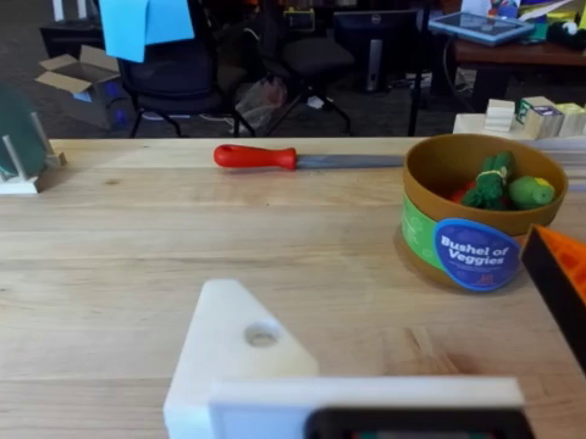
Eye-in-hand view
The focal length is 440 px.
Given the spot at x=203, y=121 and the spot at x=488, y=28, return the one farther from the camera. The spot at x=203, y=121
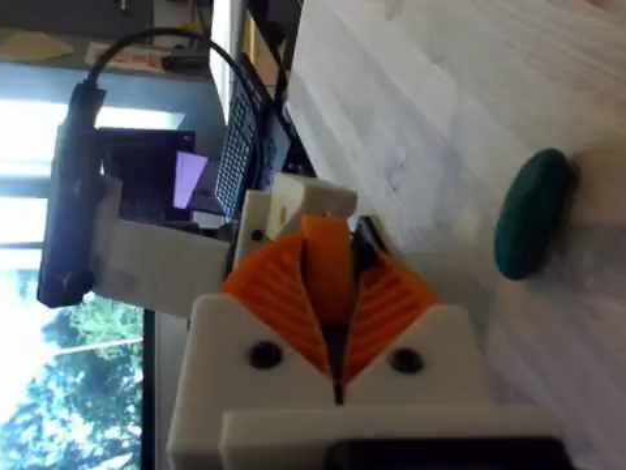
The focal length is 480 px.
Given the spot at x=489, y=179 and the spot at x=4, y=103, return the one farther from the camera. The spot at x=4, y=103
